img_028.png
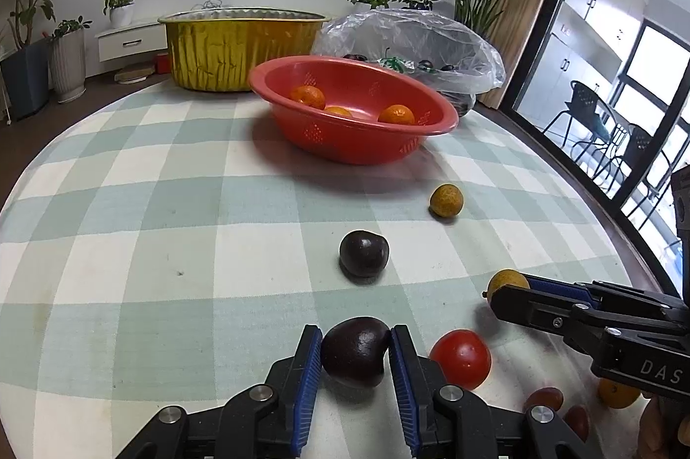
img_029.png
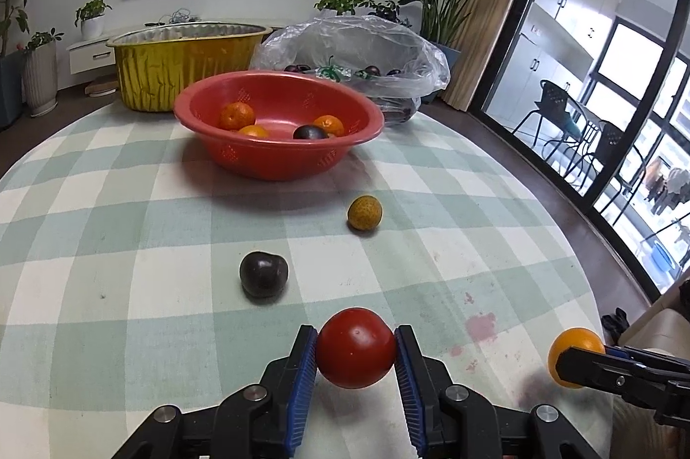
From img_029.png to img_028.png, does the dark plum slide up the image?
no
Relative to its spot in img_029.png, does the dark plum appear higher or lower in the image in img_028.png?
lower
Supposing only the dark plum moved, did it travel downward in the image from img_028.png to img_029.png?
no
